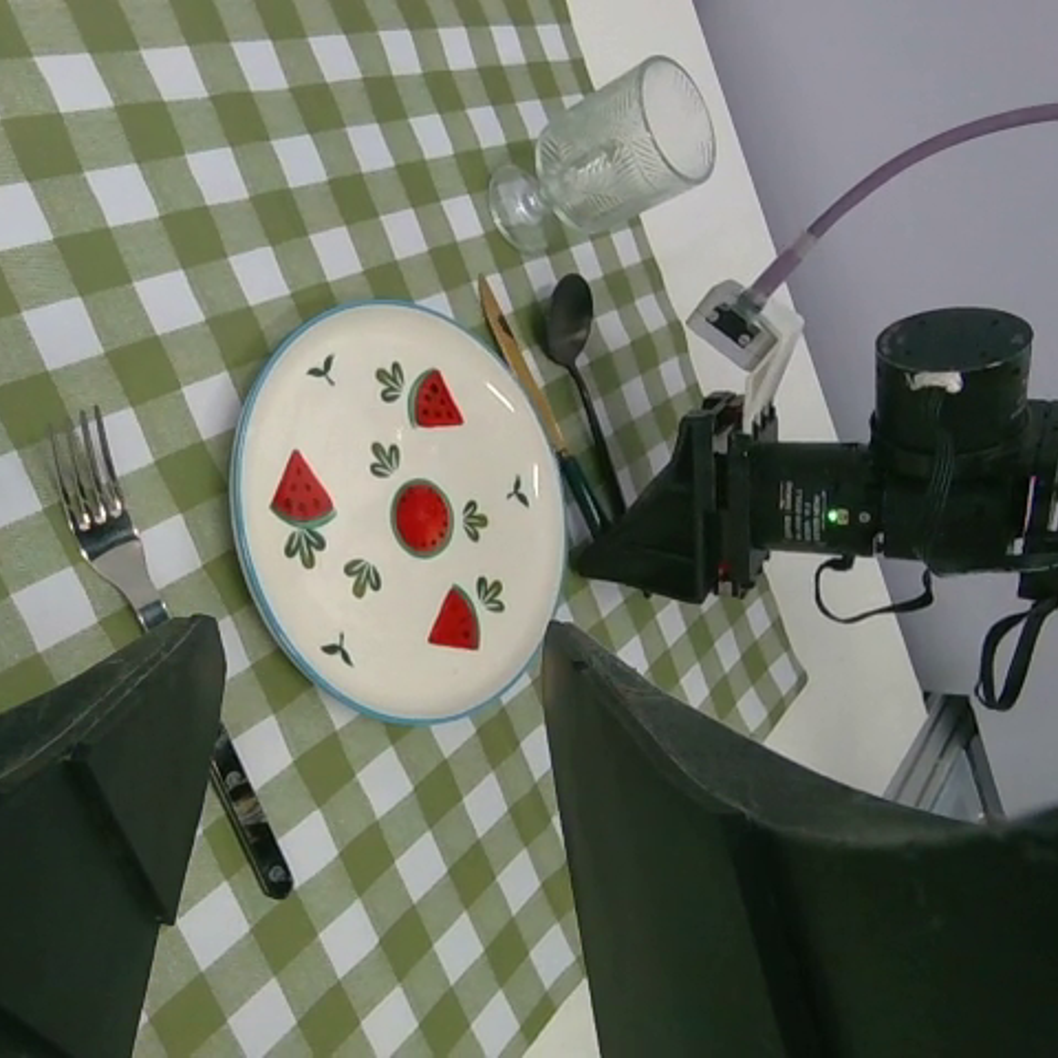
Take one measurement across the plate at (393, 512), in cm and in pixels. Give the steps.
Actual size ~ 20.3 cm
Edge pixels: (304, 326), (490, 699)
Size in the image = sqrt((490 - 304)**2 + (699 - 326)**2) = 417 px
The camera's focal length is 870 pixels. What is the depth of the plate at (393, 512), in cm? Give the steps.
Distance = focal length * actual size / size in the image = 870 * 20.3 / 417 = 42.4 cm
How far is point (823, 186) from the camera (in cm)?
72.5
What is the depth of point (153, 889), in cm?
11.0
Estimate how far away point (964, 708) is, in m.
0.833
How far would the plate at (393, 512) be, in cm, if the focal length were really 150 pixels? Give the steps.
Distance = focal length * actual size / size in the image = 150 * 20.3 / 417 = 7.3 cm
